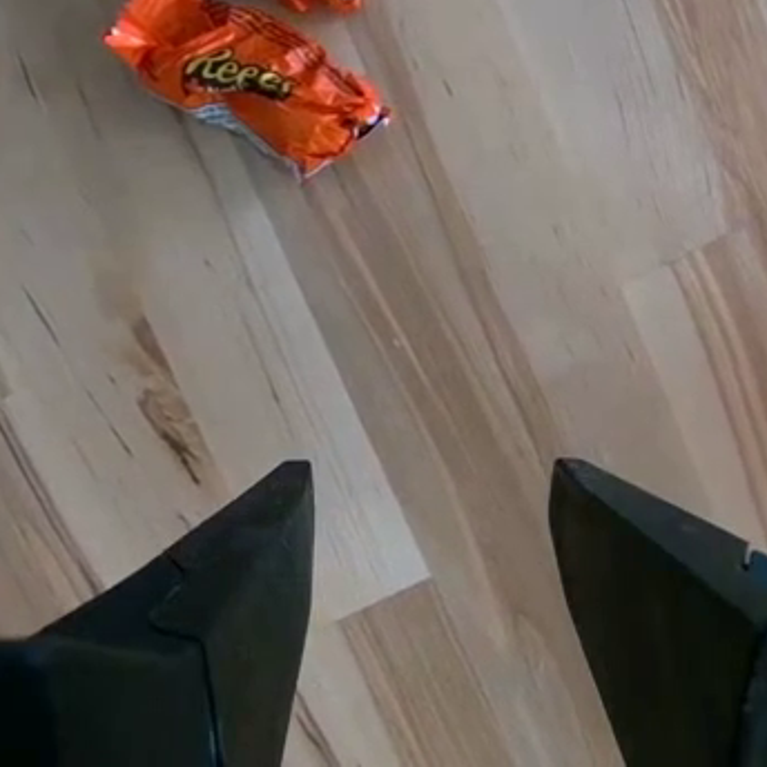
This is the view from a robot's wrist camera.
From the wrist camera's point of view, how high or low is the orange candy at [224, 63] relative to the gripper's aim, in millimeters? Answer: up by 63 millimetres
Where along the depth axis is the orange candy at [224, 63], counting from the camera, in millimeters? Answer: around 190 millimetres
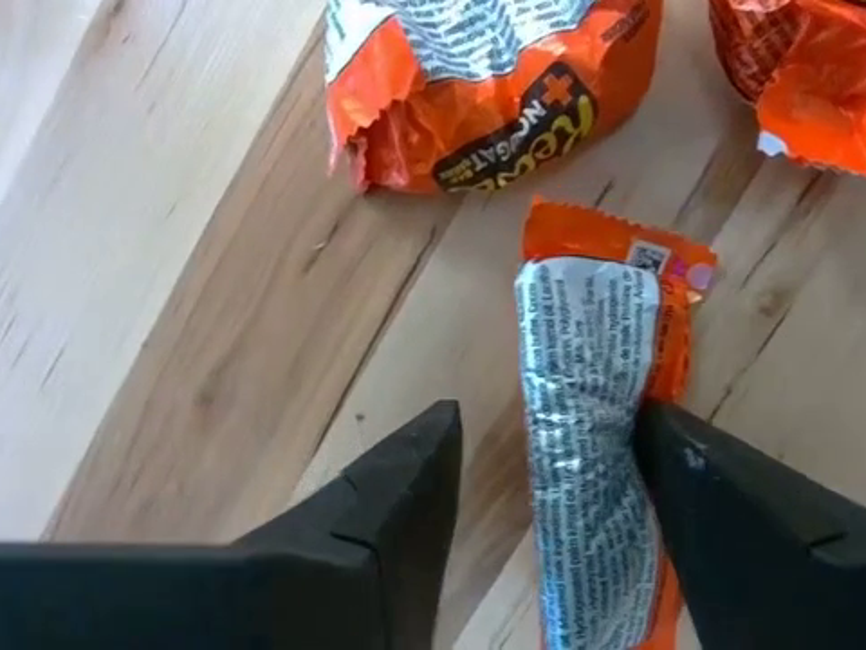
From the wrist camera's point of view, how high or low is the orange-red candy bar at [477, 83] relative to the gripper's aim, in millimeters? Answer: up by 60 millimetres
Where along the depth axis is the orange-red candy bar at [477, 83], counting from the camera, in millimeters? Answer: around 91 millimetres
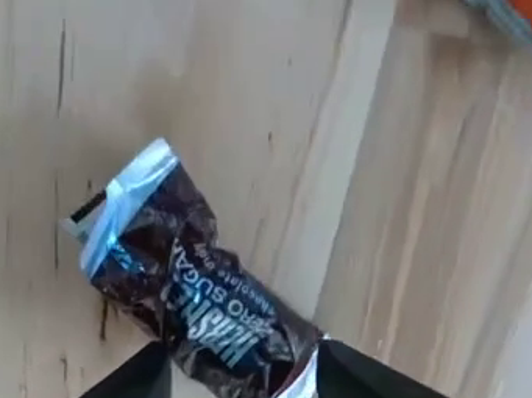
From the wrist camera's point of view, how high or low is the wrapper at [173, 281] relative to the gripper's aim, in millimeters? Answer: up by 17 millimetres
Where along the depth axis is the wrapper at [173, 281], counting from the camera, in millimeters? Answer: around 106 millimetres
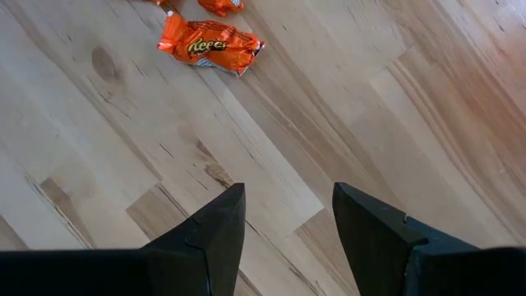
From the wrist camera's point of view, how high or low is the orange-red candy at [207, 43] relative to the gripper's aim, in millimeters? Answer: up by 59 millimetres
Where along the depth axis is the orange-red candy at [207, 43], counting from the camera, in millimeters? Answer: around 191 millimetres
